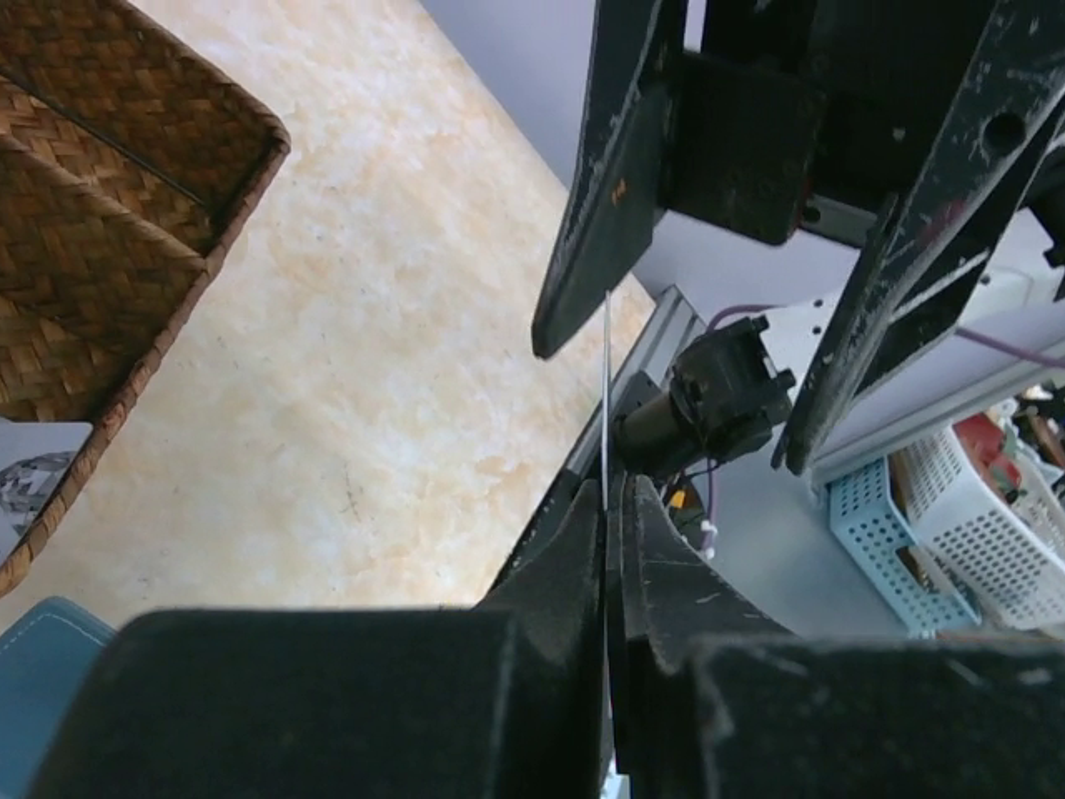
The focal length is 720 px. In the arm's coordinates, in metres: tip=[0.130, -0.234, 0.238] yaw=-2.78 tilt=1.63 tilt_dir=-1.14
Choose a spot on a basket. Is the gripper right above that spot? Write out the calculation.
Basket: at (95, 153)
Spot straight below the gripper: (173, 758)
Offset right in the image ≈ -0.151 m
Offset up in the image ≈ 0.244 m
Image right, in the arm's axes = (cos(yaw), sin(yaw)) = (cos(-2.78), sin(-2.78)) = (-0.935, -0.354)
Image up, in the arm's axes = (-sin(yaw), cos(yaw)) = (0.354, -0.935)
Move = offset right · image right + offset up · image up = -0.151 · (-0.935, -0.354) + 0.244 · (0.354, -0.935) = (0.228, -0.175) m
Target = tip + move = (0.130, -0.234) + (0.228, -0.175) = (0.358, -0.409) m
Length of the move = √(0.228² + (-0.175)²) = 0.287 m
Lined up (within 0.02 m)? 0.287 ≥ 0.02, so no
